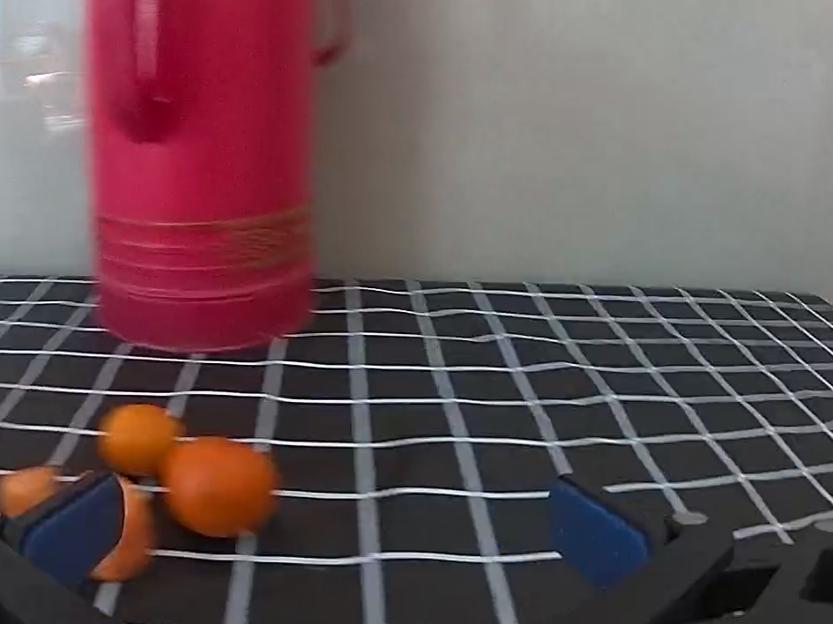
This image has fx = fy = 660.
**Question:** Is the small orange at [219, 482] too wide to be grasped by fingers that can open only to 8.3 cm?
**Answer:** no

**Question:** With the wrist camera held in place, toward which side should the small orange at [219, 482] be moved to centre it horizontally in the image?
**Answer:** right

